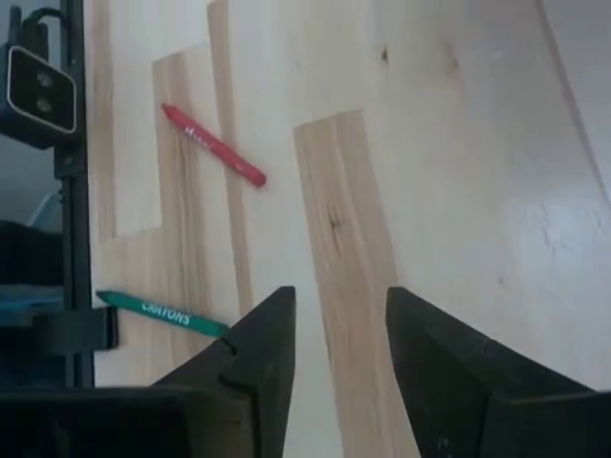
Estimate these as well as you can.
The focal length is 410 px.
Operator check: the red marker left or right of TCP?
Left.
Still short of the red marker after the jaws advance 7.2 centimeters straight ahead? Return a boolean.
True
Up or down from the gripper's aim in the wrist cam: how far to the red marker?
1.6 centimeters up.
